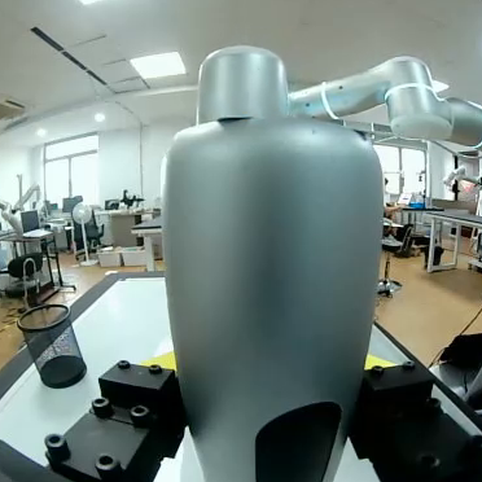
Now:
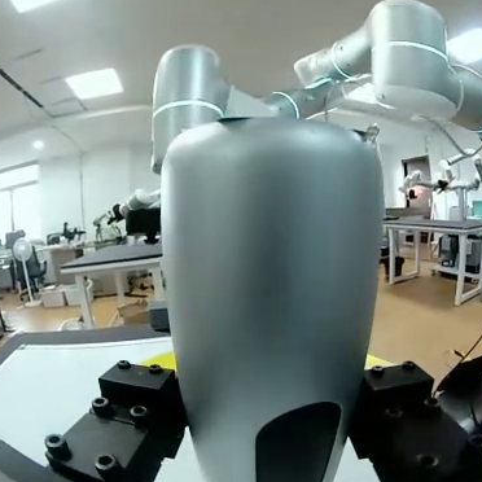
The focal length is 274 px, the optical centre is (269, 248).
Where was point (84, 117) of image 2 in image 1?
[147, 94]
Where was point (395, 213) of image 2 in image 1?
[442, 204]
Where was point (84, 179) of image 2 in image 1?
[144, 150]
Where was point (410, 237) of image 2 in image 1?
[454, 230]
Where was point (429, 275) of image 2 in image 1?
[466, 268]
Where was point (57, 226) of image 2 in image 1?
[116, 193]
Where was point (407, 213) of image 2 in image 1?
[453, 205]
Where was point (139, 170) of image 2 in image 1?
hidden
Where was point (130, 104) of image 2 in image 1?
[191, 84]
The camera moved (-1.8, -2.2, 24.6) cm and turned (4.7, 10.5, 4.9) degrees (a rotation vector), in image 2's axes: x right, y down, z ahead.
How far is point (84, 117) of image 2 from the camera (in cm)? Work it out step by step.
Same point in image 1: (147, 94)
Lens distortion: too large to triangulate
Estimated depth ≈ 281.5 cm
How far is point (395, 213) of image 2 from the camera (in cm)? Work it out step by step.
Same point in image 1: (442, 204)
Lens distortion: too large to triangulate
Estimated depth ≈ 474.9 cm
